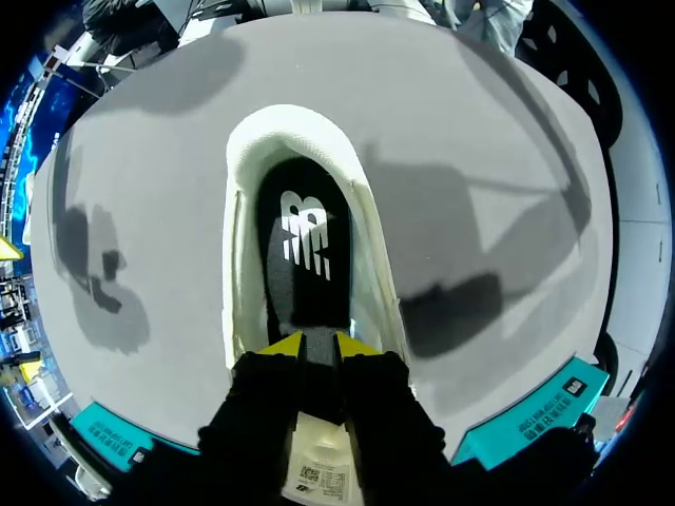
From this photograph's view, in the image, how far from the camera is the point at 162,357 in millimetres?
187

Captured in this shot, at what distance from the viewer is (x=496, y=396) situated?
0.686 feet

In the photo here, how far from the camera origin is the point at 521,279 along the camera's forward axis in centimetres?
19.4

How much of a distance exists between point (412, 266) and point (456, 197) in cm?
8.0

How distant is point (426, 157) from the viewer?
0.592 feet

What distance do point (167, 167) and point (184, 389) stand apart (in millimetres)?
257

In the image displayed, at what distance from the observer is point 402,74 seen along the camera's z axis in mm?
172

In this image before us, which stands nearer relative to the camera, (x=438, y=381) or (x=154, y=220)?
(x=154, y=220)

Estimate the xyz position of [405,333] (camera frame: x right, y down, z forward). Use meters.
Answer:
(0.071, 0.077, 0.193)

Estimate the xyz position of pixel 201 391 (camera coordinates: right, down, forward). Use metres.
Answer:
(-0.150, 0.163, 0.192)

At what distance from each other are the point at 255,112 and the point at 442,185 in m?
0.19

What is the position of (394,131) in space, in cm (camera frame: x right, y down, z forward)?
(6.0, -11.1, 17.7)

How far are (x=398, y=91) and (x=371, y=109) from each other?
0.133 feet

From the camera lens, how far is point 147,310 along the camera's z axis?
0.598 feet

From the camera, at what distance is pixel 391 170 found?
0.592 ft

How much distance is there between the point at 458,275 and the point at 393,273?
0.07 metres

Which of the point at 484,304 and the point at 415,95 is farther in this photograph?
the point at 484,304

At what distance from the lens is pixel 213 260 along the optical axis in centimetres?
18.2

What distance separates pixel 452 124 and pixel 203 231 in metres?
0.27

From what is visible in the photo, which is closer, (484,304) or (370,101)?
(370,101)

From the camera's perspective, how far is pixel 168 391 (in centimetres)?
19.1
